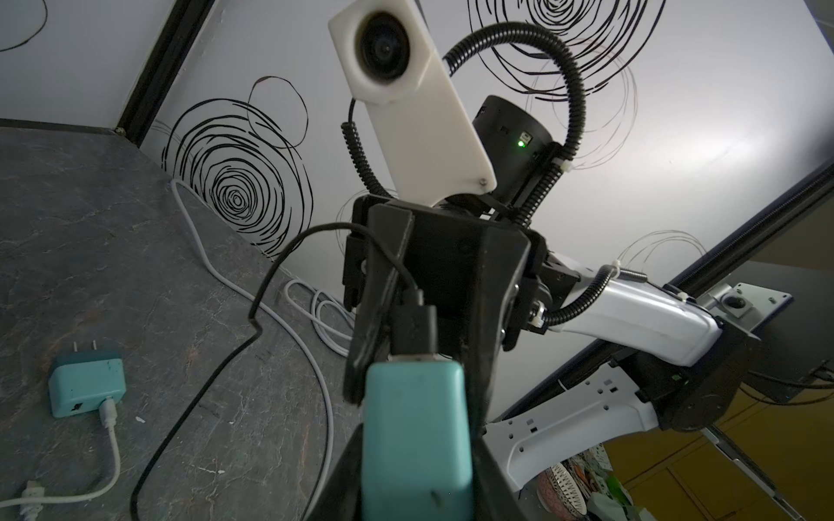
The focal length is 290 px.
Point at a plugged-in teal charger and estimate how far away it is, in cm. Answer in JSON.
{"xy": [85, 373], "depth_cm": 25.5}
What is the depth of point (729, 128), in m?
0.51
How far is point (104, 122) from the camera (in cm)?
52.2
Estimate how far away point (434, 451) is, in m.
0.07
